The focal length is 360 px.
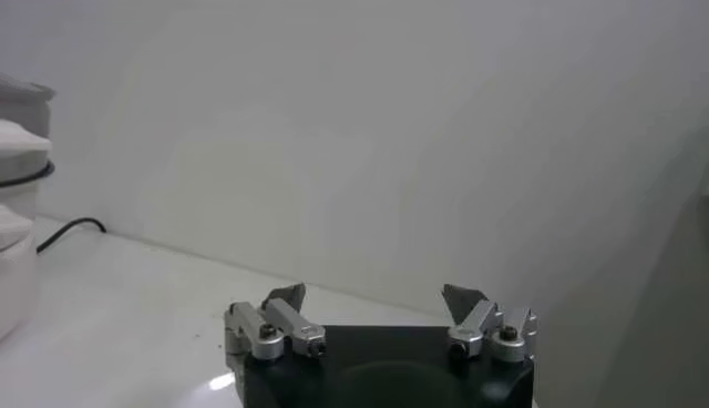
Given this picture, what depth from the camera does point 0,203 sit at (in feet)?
0.880

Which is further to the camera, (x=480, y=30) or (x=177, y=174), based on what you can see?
(x=177, y=174)

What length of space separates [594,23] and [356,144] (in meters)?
0.344

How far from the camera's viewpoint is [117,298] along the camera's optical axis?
0.421 meters

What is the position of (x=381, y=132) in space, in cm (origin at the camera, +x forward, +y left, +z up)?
(51.5, -3.3, 10.3)

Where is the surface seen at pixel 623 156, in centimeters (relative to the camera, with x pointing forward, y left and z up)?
(48.1, -35.4, 6.5)

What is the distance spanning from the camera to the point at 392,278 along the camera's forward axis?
0.546 metres

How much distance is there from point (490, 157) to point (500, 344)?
1.292 feet

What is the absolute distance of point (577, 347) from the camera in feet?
1.746

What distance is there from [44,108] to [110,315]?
217 mm

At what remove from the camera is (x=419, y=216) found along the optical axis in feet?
1.727

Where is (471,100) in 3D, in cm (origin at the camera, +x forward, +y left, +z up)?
(49.2, -15.3, 14.3)

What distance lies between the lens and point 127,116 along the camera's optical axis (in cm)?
56.1

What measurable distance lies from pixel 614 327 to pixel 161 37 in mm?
793

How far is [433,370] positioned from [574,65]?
485 millimetres

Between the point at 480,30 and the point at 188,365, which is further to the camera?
the point at 480,30

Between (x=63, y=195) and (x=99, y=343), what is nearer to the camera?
(x=99, y=343)

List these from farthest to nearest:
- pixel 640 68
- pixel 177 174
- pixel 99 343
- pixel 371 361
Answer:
pixel 177 174 > pixel 640 68 > pixel 99 343 > pixel 371 361

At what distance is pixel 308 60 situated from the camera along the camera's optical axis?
0.516 m

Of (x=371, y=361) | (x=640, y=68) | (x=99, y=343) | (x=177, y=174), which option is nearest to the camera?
(x=371, y=361)

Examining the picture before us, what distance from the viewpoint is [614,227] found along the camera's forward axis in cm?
49.8

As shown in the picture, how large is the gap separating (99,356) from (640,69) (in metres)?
0.689

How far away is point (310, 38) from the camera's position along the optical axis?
511 mm
